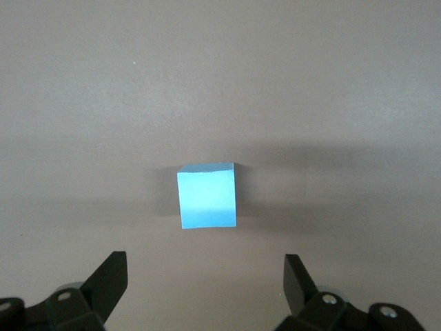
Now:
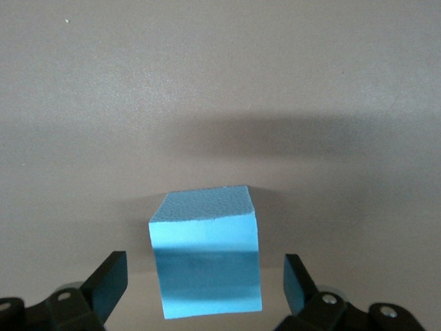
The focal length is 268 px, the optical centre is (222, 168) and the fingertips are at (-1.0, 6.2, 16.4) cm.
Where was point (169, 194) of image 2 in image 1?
[186, 165]
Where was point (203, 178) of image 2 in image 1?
[207, 156]
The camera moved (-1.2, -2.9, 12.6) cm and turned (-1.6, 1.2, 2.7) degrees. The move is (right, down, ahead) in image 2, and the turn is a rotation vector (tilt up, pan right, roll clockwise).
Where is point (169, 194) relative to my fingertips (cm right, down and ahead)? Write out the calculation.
Same point in image 1: (186, 165)
Lens distortion: small
Without the rotation = (186, 165) rotated by (1.6, -1.2, -2.7) degrees = (180, 159)
Disparity in y = 159 - 194 = -35 px
Pixels from centre = 159 - 168 = -9 px
Depth = (focal length · move down - pixels from centre · move ahead) / disparity = (268 · (-2.9) - (-9) · 12.6) / (-35) = (-777.2 - (-113.4)) / (-35) = -663.8 / (-35) = 19.0 cm
Right of the camera = (x - centre x) · depth / focal length = (169 - 222) · 19.0 / 268 = -3.8 cm
Down from the camera = (y - centre y) · depth / focal length = (194 - 168) · 19.0 / 268 = 1.8 cm
From the fingertips = (right, down, depth) - fingertips = (-3.8, 1.8, 19.0) - (-1.0, 6.2, 16.4) = (-2.8, -4.4, 2.6) cm
Would closing now pinch that exact spot? no
